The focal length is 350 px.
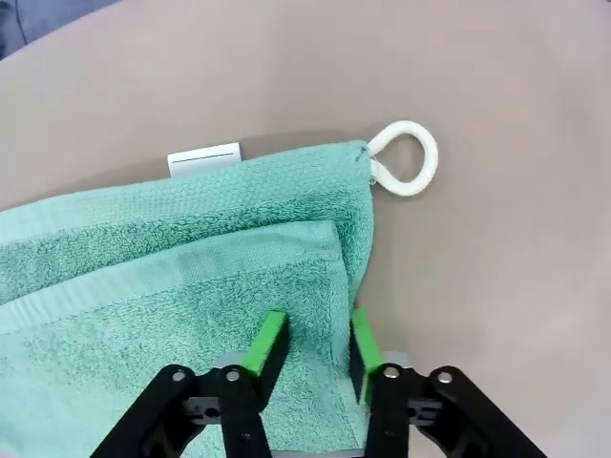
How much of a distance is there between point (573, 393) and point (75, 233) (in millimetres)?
315

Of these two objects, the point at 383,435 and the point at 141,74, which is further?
the point at 141,74

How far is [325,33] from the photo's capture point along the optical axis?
118mm

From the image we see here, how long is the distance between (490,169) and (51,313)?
0.224 metres

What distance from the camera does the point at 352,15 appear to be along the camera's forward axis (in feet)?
0.378

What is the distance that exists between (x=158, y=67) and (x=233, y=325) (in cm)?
11.4

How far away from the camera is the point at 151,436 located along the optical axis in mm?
73

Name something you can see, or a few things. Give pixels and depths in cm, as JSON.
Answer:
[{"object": "small white label", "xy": [204, 160], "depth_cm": 13.2}]

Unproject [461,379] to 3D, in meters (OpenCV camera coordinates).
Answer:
(0.048, 0.044, 0.093)

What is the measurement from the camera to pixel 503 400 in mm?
169

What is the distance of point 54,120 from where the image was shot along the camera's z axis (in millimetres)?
127

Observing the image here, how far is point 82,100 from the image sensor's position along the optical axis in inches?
4.92

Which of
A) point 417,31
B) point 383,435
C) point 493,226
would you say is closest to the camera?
point 383,435

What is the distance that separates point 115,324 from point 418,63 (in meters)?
0.177

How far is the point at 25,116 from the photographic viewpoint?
0.414ft

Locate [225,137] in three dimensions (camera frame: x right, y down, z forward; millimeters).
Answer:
(-32, -39, 130)

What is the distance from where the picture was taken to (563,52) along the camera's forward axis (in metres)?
0.113

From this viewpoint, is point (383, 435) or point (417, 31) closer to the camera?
point (383, 435)
